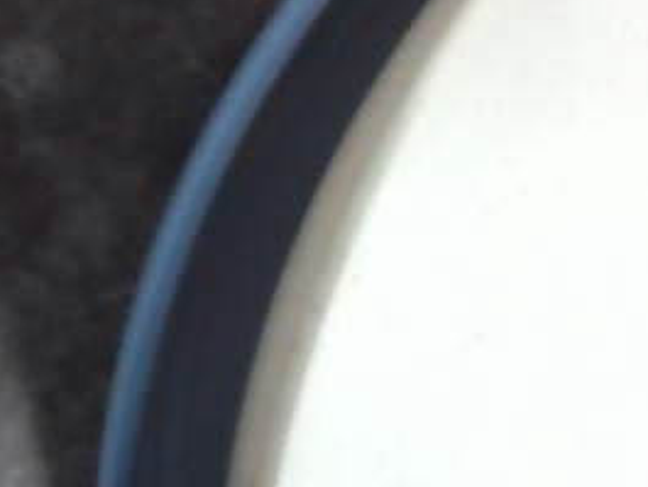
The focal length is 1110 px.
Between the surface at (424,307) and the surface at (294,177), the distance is 2.5 cm.
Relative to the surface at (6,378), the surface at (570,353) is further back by 2.5 cm.
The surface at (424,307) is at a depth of 14.8 cm.
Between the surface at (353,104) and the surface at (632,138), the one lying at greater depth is the surface at (632,138).
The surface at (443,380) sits 15.3 cm from the camera.
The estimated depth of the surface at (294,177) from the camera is 14.1 cm.
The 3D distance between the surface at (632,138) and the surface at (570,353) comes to 3.2 cm.
